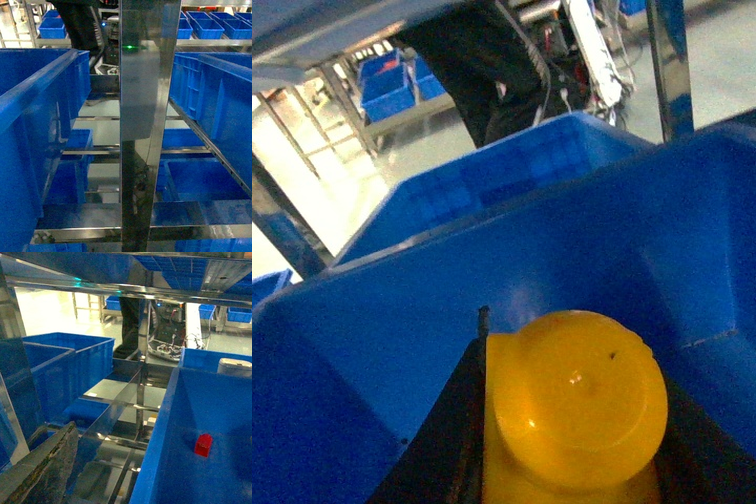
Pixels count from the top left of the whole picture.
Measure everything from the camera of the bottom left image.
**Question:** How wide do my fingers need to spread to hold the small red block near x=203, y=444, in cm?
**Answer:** 3.4 cm

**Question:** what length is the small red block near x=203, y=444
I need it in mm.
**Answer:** 57 mm

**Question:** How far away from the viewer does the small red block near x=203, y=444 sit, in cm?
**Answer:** 48.2 cm

